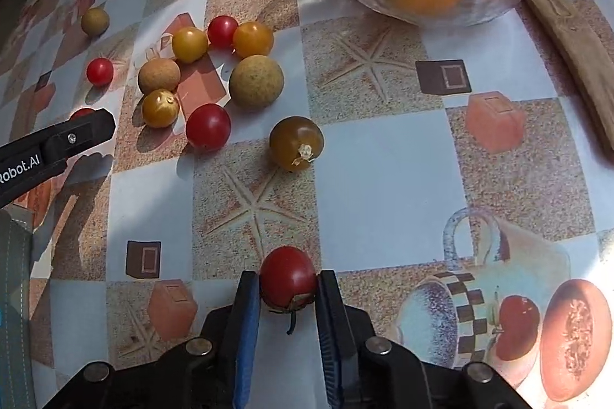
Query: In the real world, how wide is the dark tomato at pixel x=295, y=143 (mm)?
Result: Approximately 23 millimeters
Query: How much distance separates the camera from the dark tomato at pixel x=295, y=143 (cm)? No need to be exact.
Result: Approximately 13 centimeters
